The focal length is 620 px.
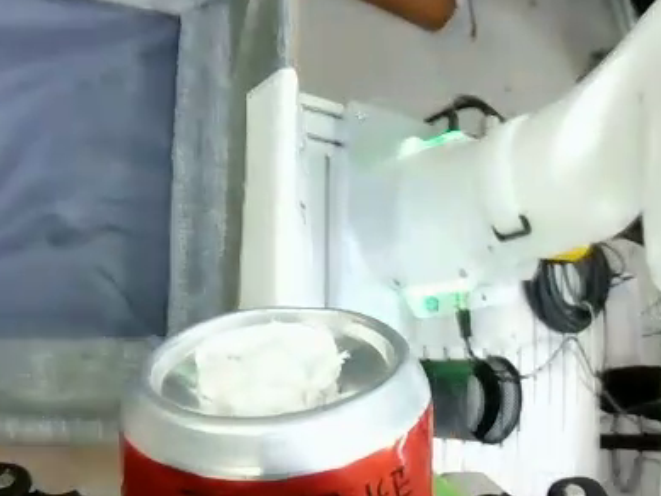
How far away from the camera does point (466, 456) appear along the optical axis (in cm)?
63.2

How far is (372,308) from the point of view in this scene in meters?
0.586

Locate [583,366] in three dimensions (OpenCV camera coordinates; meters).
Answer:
(0.340, 0.152, 0.766)

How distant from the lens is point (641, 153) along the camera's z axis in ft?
1.203

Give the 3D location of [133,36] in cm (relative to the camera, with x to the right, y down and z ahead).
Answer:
(-11.8, -13.2, 35.1)

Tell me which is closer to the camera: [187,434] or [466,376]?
[187,434]

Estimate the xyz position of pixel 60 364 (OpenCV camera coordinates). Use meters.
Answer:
(-0.137, 0.059, 0.289)

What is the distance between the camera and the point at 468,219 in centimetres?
49.6

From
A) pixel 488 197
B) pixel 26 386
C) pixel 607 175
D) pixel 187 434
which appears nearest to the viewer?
pixel 187 434

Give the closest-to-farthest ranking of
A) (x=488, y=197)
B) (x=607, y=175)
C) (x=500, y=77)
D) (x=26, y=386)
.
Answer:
(x=26, y=386) < (x=607, y=175) < (x=488, y=197) < (x=500, y=77)

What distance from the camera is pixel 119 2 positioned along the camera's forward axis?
346 mm

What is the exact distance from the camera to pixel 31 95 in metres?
0.311

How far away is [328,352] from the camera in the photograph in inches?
4.26

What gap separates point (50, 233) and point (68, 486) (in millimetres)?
138

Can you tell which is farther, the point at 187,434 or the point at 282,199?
the point at 282,199

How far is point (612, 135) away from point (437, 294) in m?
0.245

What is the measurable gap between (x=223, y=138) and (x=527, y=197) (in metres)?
0.232

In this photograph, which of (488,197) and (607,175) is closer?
(607,175)

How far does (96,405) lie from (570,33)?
2.331m

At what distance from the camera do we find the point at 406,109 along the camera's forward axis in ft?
5.255

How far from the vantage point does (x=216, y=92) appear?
36.0 cm

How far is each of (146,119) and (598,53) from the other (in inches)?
93.51

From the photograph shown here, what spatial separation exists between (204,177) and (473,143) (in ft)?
0.819
